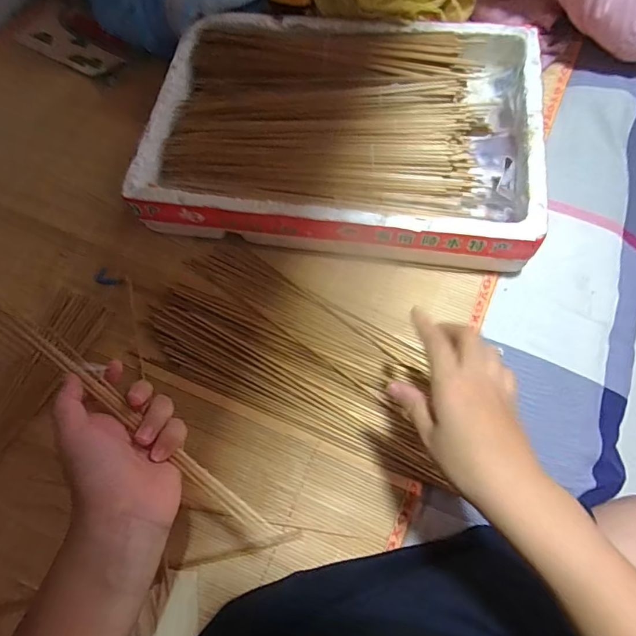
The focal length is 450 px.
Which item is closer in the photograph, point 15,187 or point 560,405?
point 560,405

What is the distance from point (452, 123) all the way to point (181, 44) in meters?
0.38

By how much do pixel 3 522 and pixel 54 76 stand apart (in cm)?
60.3

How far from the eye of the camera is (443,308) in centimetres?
52.0

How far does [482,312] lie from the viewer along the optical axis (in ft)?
1.69

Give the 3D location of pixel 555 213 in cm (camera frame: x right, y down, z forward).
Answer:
(29.2, -12.9, 55.5)

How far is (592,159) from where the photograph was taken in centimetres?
59.6

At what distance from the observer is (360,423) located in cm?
48.2

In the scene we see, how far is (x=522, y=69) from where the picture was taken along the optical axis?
0.57 m

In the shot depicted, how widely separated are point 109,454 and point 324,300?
12.08 inches

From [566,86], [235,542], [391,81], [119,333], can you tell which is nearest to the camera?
[235,542]

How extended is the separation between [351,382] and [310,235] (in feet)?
0.57

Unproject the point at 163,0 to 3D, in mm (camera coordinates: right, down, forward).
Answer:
(-207, -424, 599)

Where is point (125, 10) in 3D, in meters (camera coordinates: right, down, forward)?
(-0.274, -0.437, 0.636)

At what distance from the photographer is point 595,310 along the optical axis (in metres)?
0.52

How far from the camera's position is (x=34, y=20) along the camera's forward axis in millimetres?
712

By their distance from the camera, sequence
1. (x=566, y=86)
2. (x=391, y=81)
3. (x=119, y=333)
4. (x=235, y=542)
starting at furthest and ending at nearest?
(x=566, y=86) > (x=391, y=81) > (x=119, y=333) > (x=235, y=542)

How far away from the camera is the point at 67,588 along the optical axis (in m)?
0.26

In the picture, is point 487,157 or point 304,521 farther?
point 487,157

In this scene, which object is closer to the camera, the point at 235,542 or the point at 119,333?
the point at 235,542

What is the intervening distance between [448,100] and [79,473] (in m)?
0.56

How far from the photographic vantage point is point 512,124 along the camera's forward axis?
1.859 feet

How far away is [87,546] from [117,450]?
0.183ft
